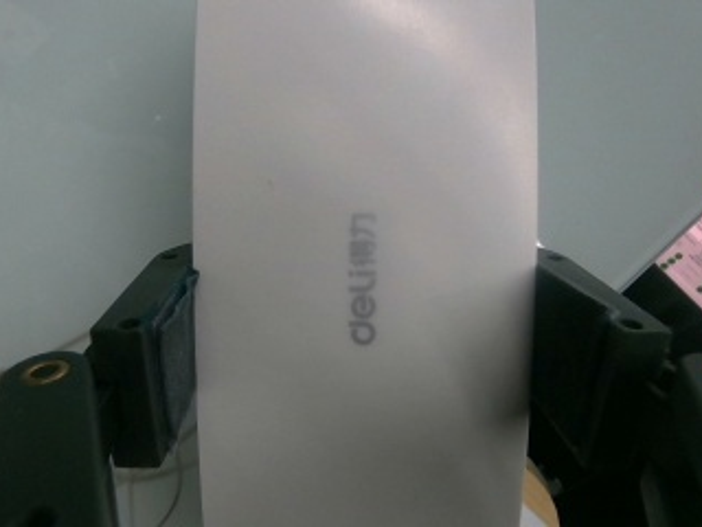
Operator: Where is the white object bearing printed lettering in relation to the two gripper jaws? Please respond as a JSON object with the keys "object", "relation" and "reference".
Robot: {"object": "white object with printed lettering", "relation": "between", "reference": "two gripper jaws"}
Operator: Which one's further back, the spot at pixel <270, 58> or the spot at pixel <145, 341>?
Robot: spot at pixel <270, 58>
Operator: What is the Euclidean distance between the spot at pixel <148, 391> and the spot at <363, 273>, in inches? Just the number.
Robot: 1.6
Operator: What distance separates the spot at pixel <148, 391> from the camera, in inches? Just the number.
Robot: 2.7
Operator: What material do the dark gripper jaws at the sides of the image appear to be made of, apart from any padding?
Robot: Black plastic, apparently
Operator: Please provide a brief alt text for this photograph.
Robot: White Deli-branded object between black gripper jaws
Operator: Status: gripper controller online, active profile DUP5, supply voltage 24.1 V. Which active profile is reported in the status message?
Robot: DUP5
